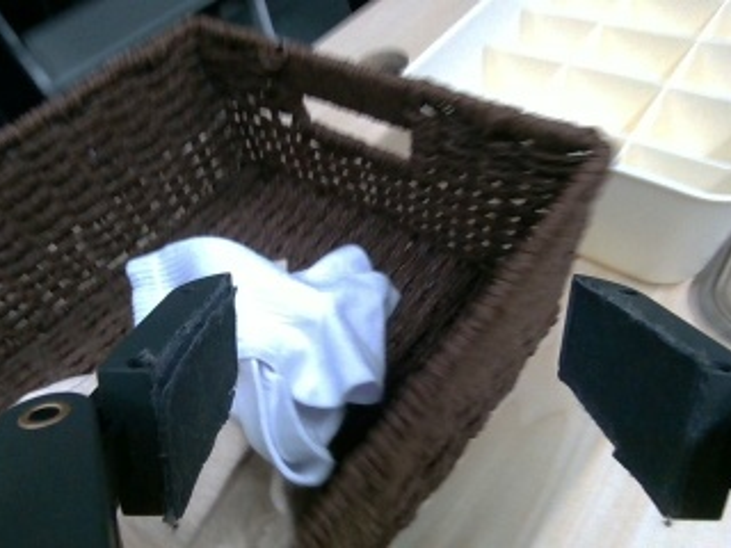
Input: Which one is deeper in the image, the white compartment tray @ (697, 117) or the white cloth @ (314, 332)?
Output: The white compartment tray
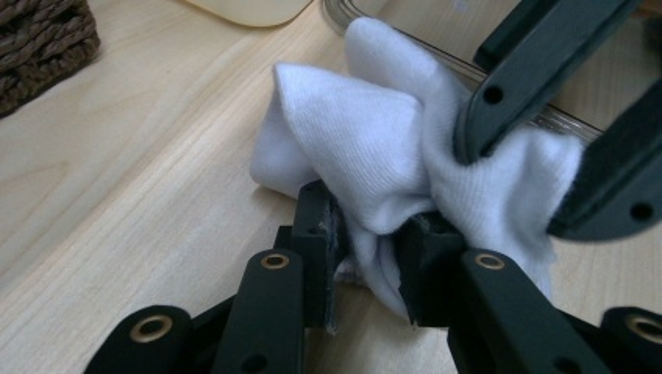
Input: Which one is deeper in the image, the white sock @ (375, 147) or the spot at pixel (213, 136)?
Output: The spot at pixel (213, 136)
